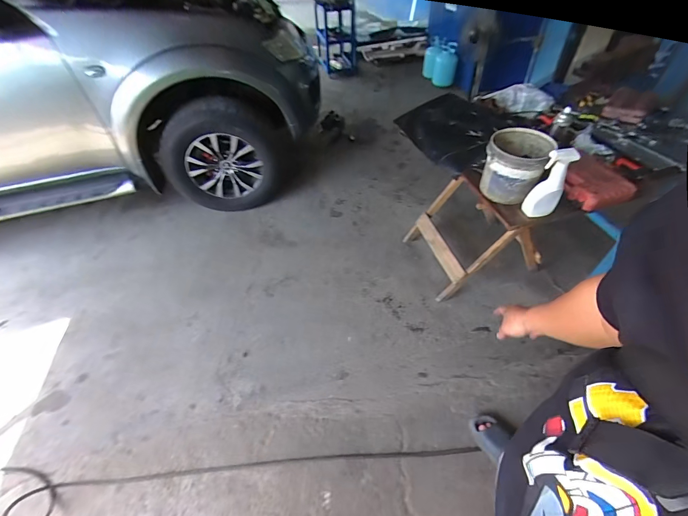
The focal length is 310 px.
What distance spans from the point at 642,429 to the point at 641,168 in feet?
4.578

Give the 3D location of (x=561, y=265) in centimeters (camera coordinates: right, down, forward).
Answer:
(119.3, 4.1, 171.5)

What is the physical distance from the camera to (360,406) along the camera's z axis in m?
1.372

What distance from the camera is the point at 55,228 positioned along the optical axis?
177.4cm

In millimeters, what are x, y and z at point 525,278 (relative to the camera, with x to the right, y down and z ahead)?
(1022, 114, 1765)

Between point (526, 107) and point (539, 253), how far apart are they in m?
0.728

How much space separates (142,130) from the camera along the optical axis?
6.193 ft

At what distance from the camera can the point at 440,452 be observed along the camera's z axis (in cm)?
123.4

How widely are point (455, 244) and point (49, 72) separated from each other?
211.2 cm

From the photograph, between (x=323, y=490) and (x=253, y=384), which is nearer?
(x=323, y=490)

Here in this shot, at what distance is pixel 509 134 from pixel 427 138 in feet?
1.346

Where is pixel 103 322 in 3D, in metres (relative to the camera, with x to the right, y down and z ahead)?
(-1.275, 0.341, 1.658)

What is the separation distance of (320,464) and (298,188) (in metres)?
1.594

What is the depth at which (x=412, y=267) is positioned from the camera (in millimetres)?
1892

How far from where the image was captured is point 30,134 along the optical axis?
5.259 feet

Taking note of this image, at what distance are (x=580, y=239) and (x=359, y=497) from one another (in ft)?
5.245

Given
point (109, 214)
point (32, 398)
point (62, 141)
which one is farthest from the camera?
point (109, 214)

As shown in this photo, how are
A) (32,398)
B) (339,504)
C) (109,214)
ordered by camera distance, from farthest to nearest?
1. (109,214)
2. (32,398)
3. (339,504)

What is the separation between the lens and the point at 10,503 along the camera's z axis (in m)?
1.131

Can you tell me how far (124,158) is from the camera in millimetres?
1667

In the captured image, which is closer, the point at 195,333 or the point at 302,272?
the point at 195,333

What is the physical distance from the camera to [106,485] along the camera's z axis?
119.9cm

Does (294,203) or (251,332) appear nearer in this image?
(251,332)
